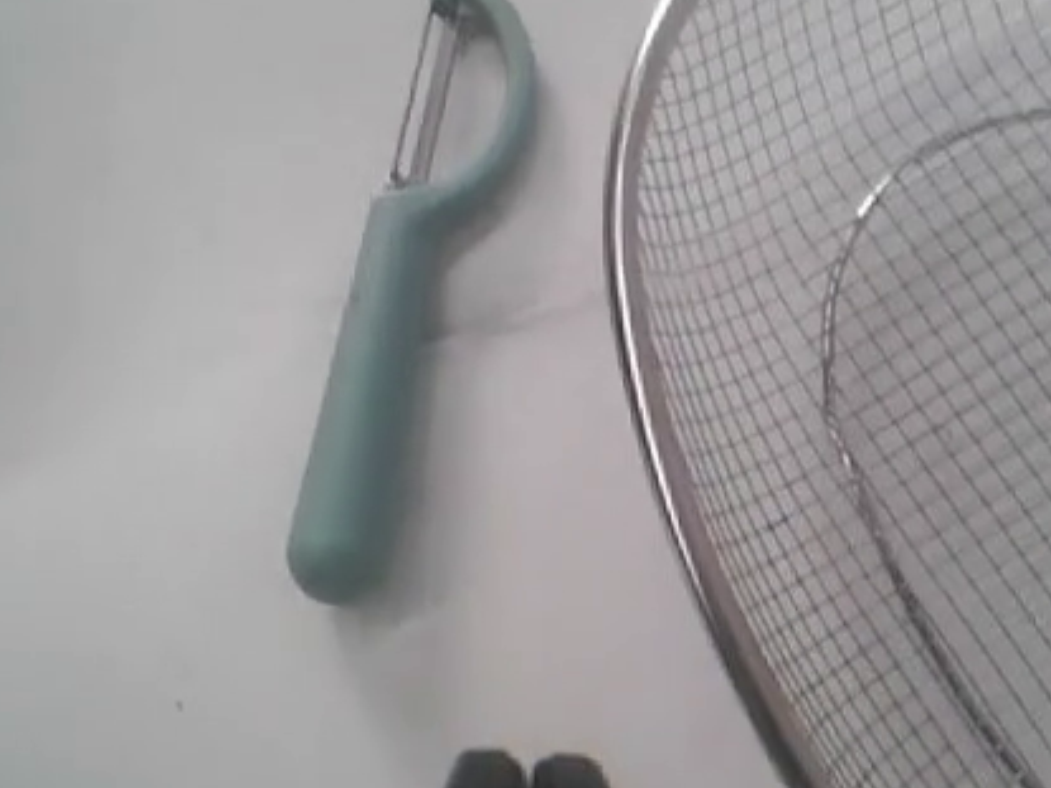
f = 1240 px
Checking: how far is the peeler at (350,508) from the handle at (338,556) in cm?
About 1.2 centimetres
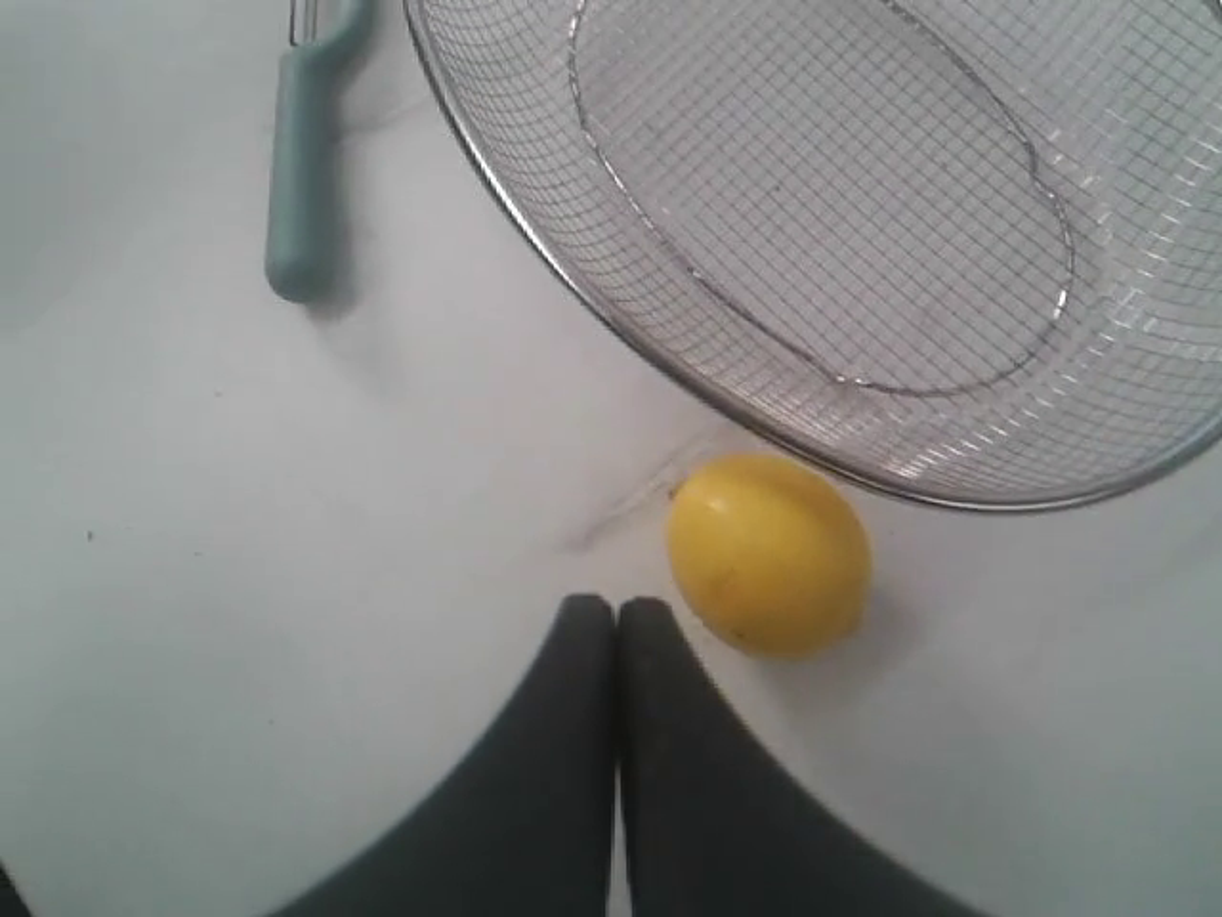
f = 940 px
Checking: how far is the lemon at (770,549) from the peeler at (302,211) in cm?
About 20.7 centimetres
